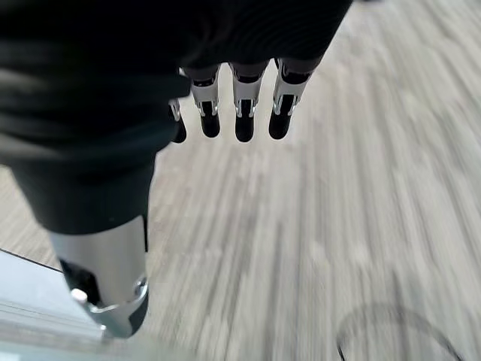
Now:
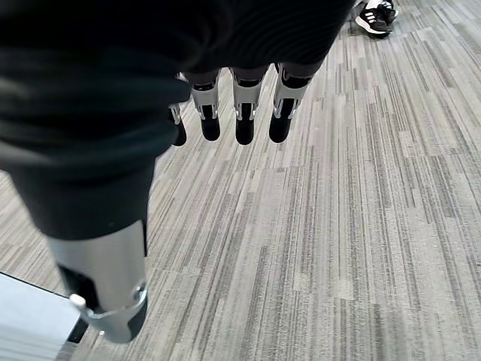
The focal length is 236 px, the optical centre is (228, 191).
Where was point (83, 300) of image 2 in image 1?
on the gripper
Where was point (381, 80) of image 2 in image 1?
[382, 51]
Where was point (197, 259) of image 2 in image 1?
[217, 240]
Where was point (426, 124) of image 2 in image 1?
[430, 89]
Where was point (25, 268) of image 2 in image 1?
hidden
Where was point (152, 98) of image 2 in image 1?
on the gripper
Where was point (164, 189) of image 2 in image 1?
[177, 180]
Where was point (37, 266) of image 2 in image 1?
hidden
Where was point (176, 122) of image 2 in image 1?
on the gripper
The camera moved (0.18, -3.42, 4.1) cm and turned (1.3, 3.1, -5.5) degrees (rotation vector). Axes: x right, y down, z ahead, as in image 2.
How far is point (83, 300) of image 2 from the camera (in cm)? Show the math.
Same point in image 1: it moves with the camera, so can't triangulate
Depth by eye ≈ 6.4 cm
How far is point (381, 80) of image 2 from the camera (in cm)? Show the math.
Same point in image 1: (382, 51)
Lens distortion: small
Corrected for the turn = (382, 51) rotated by (-1.3, -3.1, 5.5) degrees = (374, 77)
Shift in x = 374 - 381 = -7 px, too small to triangulate
Depth by eye ≈ 94.1 cm
